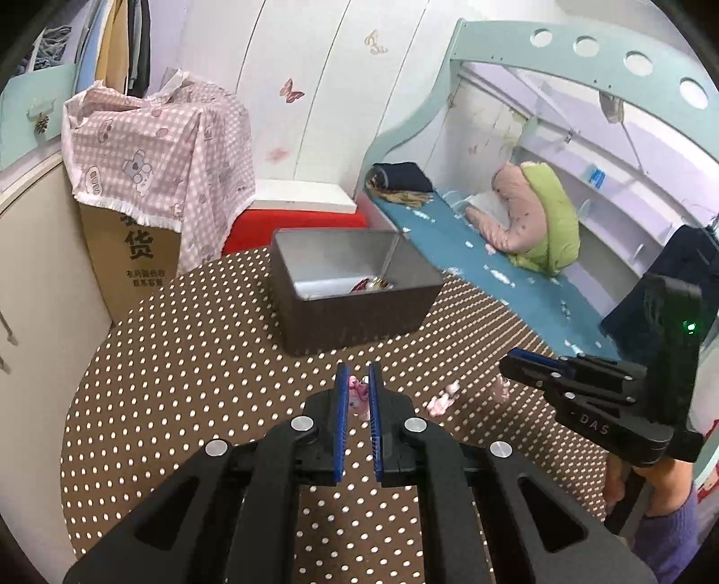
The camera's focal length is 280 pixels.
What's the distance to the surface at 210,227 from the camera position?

The depth is 0.653m.

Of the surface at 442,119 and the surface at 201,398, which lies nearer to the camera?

The closer one is the surface at 201,398.

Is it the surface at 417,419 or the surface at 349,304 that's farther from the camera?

Farther: the surface at 349,304

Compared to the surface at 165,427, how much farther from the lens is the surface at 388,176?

The surface at 388,176 is 1.185m farther back.

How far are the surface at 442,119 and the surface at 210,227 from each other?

About 1.488m.

